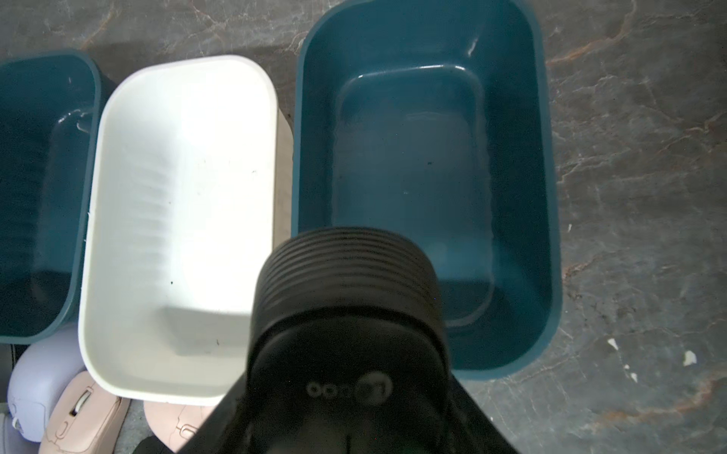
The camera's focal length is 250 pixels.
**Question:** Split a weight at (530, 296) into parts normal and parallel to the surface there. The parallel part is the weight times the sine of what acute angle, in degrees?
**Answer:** 85

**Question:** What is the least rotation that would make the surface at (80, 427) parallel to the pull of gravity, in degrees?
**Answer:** 71

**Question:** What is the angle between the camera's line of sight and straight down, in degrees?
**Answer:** 9

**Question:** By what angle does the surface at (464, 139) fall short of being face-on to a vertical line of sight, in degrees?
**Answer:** 2

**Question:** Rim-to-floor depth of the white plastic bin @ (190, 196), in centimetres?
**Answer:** 6.1

